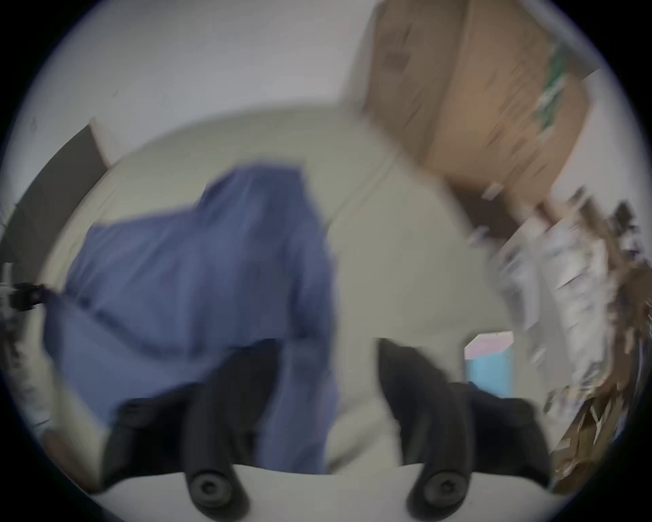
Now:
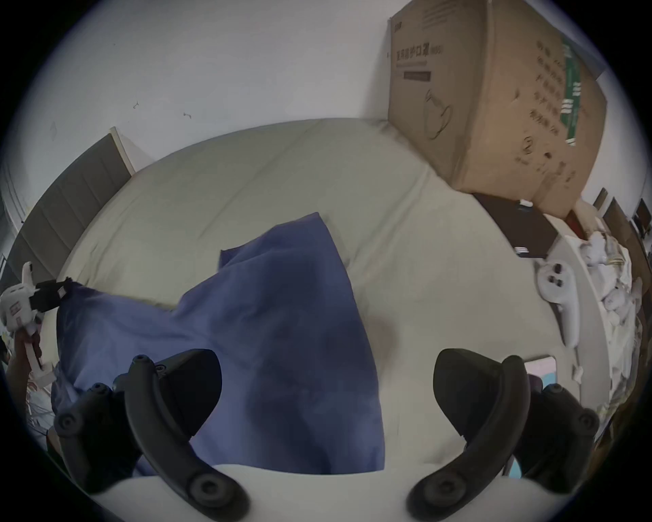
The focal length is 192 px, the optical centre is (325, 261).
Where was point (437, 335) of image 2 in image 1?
[393, 299]
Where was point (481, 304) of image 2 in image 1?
[438, 274]
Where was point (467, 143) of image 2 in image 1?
[436, 127]
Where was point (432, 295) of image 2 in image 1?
[389, 264]
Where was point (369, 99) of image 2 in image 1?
[348, 82]
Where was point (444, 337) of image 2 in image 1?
[400, 301]
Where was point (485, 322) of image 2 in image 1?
[442, 290]
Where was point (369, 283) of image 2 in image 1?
[331, 252]
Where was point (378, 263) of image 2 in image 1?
[339, 235]
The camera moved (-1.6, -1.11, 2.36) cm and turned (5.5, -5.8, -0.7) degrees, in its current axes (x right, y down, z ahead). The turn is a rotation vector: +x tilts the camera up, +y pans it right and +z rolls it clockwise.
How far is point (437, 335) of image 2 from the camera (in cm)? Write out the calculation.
In image 1: (393, 299)
Lens distortion: too large to triangulate
Depth ≈ 14.8 cm
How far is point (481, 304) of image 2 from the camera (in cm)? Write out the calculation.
In image 1: (438, 274)
Lens distortion: too large to triangulate
Depth ≈ 16.1 cm
